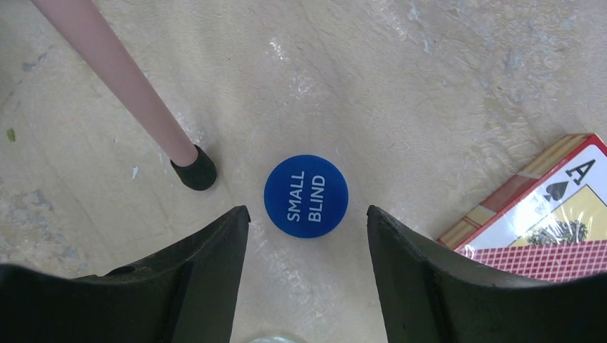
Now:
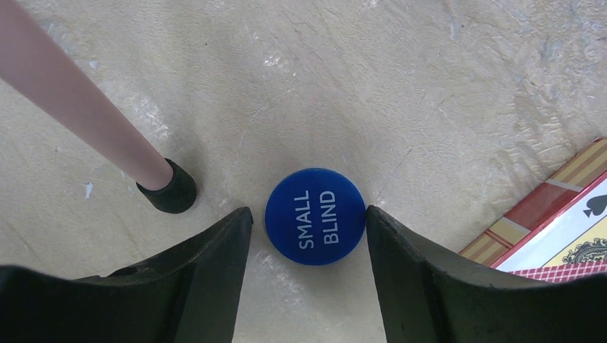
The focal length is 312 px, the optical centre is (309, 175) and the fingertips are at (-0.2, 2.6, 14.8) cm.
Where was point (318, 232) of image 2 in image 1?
[305, 209]
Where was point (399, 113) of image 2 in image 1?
[383, 112]
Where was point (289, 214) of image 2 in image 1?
[285, 188]
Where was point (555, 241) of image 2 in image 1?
[520, 223]
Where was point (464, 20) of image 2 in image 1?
[436, 37]
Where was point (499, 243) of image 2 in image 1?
[471, 225]
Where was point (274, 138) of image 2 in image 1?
[279, 133]
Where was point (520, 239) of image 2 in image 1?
[487, 220]
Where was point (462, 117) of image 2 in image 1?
[437, 116]
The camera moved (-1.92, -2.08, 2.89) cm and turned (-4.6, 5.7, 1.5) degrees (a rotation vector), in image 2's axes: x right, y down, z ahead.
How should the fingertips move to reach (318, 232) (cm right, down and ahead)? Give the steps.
Match in image 1: (305, 209)
Lens distortion: small
Corrected for the turn = (305, 209) rotated by (4.6, -5.7, -1.5) degrees = (274, 184)
Shift in y = 184 - 232 = -48 px
Pixels from centre = 184 - 175 = 9 px
Depth = (focal length * move down - pixels from centre * move ahead) / shift = (312 * (-2.08) - 9 * 2.89) / (-48) = (-648.96 - 26.01) / (-48) = -674.97 / (-48) = 14.1 cm
Right of the camera = (x - centre x) * depth / focal length = (318 - 309) * 14.1 / 312 = 0.4 cm
Down from the camera = (y - centre y) * depth / focal length = (232 - 175) * 14.1 / 312 = 2.6 cm
Offset = (right, down, depth) - fingertips = (0.4, 2.6, 14.1) - (-0.2, 2.6, 14.8) = (0.6, 0.0, -0.7) cm
Between the fingers? yes
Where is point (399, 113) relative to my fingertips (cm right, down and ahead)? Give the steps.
Match in image 1: (383, 112)
Lens distortion: small
Corrected for the turn = (383, 112) rotated by (4.6, -5.7, -1.5) degrees = (350, 85)
Shift in x = 350 - 399 = -49 px
Pixels from centre = 350 - 309 = 41 px
Depth = (focal length * move right - pixels from centre * move ahead) / shift = (312 * (-1.92) - 41 * 2.89) / (-49) = (-599.04 - 118.49) / (-49) = -717.53 / (-49) = 14.6 cm
Right of the camera = (x - centre x) * depth / focal length = (399 - 309) * 14.6 / 312 = 4.2 cm
Down from the camera = (y - centre y) * depth / focal length = (113 - 175) * 14.6 / 312 = -2.9 cm
Offset = (right, down, depth) - fingertips = (4.2, -2.9, 14.6) - (-0.2, 2.6, 14.8) = (4.4, -5.5, -0.2) cm
Between the fingers? no
